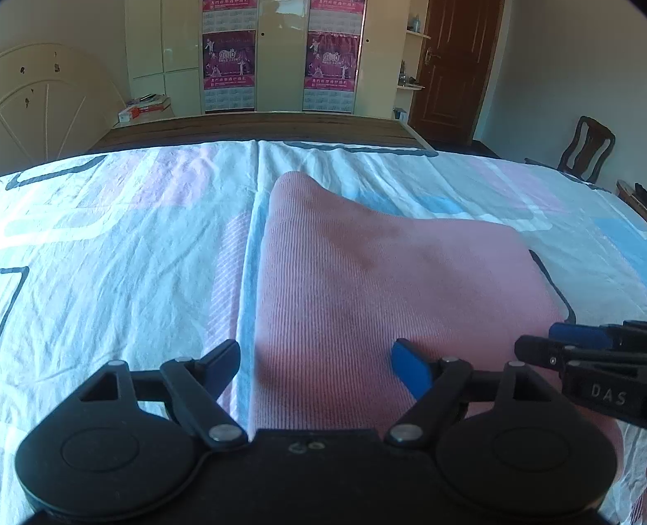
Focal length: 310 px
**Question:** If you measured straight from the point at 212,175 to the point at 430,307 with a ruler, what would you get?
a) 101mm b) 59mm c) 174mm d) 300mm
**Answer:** d) 300mm

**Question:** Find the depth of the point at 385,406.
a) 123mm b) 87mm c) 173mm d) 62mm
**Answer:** a) 123mm

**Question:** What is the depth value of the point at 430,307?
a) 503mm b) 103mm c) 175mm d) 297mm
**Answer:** c) 175mm

